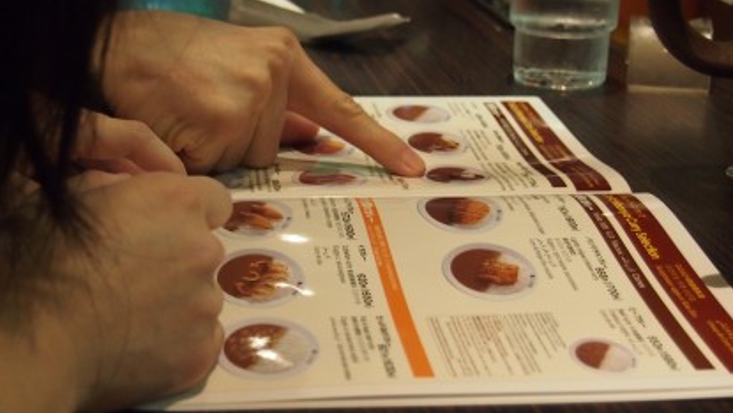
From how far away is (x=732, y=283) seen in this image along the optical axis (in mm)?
664

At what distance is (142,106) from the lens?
77cm

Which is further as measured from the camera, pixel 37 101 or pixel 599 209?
pixel 599 209

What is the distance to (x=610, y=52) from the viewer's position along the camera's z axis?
3.70ft

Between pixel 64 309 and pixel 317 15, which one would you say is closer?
pixel 64 309

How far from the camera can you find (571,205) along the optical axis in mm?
740

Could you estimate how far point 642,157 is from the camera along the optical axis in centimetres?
87

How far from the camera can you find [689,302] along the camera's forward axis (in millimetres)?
630

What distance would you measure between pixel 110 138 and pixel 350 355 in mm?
233

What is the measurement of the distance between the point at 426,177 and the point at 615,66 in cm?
36

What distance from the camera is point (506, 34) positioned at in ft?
4.03

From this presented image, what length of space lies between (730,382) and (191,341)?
0.26 meters

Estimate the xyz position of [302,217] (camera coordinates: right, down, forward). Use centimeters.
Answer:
(-4, 1, 70)

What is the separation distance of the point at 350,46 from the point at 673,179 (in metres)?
0.43

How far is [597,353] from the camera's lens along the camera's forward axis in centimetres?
57

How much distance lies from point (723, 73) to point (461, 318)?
0.32 meters

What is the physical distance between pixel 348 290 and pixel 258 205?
127 millimetres

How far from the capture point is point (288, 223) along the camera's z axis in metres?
0.70

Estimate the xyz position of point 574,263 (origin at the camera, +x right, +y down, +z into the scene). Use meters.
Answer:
(0.12, 0.03, 0.66)

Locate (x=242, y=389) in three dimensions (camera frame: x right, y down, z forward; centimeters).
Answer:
(-6, 9, 53)

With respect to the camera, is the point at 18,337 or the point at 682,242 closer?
the point at 18,337

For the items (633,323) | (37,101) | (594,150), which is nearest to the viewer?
(37,101)

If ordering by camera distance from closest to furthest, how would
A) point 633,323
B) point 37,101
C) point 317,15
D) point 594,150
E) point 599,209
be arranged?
point 37,101 < point 633,323 < point 599,209 < point 594,150 < point 317,15
